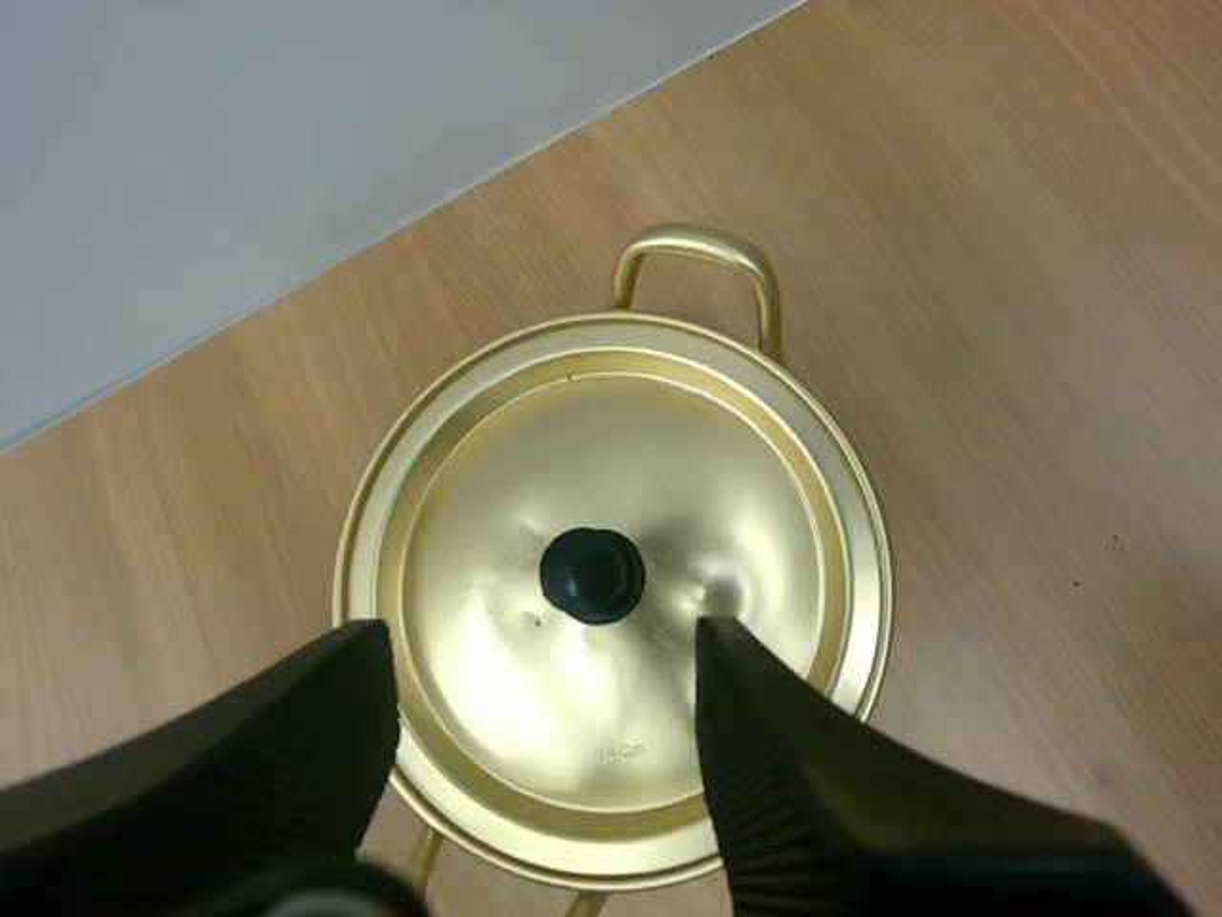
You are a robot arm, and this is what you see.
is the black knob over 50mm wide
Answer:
No
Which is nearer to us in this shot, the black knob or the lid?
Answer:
The black knob
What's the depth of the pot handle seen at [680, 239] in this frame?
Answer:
Approximately 213mm
